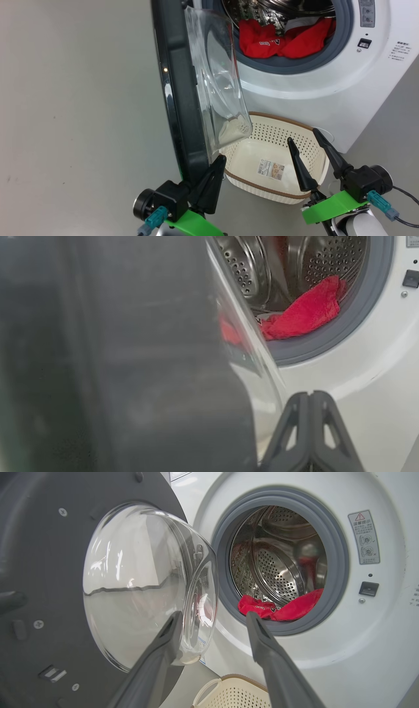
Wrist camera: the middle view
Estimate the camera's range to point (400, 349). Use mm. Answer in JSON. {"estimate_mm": 438}
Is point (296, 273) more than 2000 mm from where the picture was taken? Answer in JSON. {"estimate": false}
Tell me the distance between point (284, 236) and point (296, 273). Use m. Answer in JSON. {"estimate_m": 0.082}
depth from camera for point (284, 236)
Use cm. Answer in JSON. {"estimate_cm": 73.6}
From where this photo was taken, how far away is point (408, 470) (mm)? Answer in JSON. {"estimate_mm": 683}
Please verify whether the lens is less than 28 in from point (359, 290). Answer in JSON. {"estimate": true}
